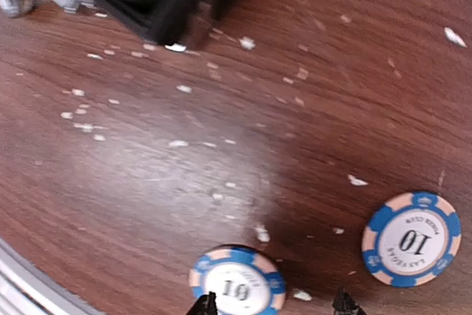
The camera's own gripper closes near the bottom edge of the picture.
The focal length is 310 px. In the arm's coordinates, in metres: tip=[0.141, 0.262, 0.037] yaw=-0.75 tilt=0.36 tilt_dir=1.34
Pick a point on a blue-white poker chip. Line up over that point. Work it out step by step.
Blue-white poker chip: pixel (411, 241)
Spot straight below the gripper: (285, 273)
Gap right in the image ≈ 0.049 m
Gap up in the image ≈ 0.016 m
Image right, in the arm's axes = (cos(yaw), sin(yaw)) = (cos(-0.75), sin(-0.75)) = (0.732, -0.682)
Image up, in the arm's axes = (-sin(yaw), cos(yaw)) = (0.682, 0.732)
Move = gap right * image right + gap up * image up = 0.049 * (0.732, -0.682) + 0.016 * (0.682, 0.732) = (0.047, -0.022) m
Goal = tip + move = (0.141, 0.262) + (0.047, -0.022) = (0.188, 0.240) m
Length of the move = sqrt(0.047^2 + (-0.022)^2) = 0.052 m
Lined up before moving (within 0.02 m)? 0.052 >= 0.02, so no
